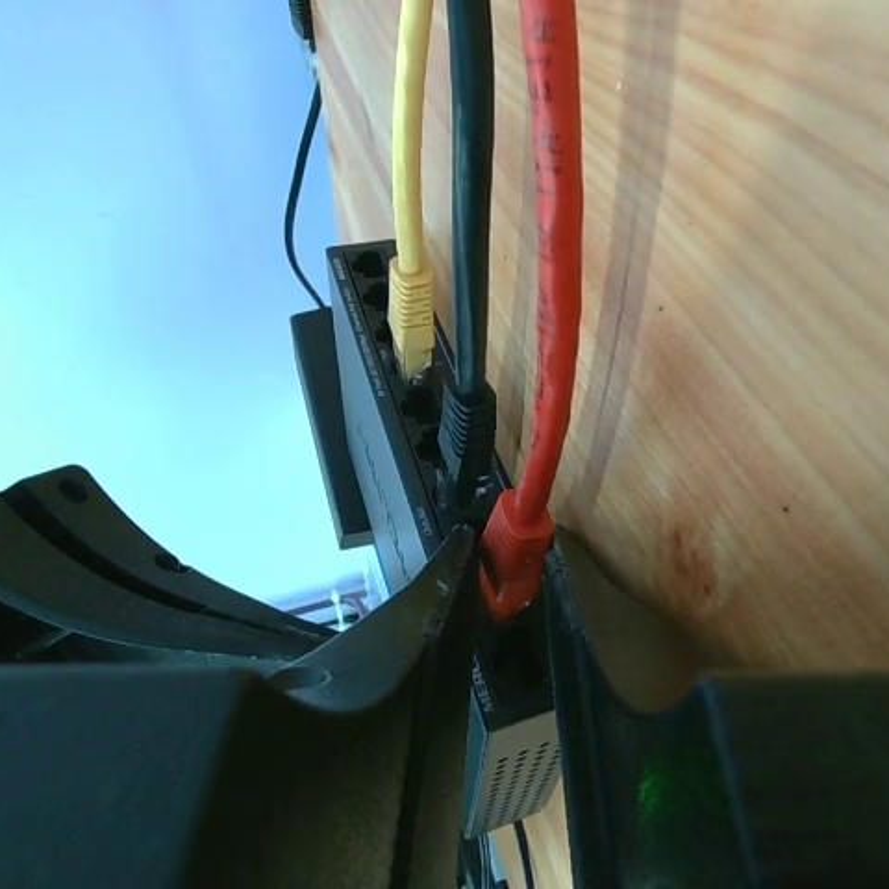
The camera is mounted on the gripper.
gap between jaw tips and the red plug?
15 mm
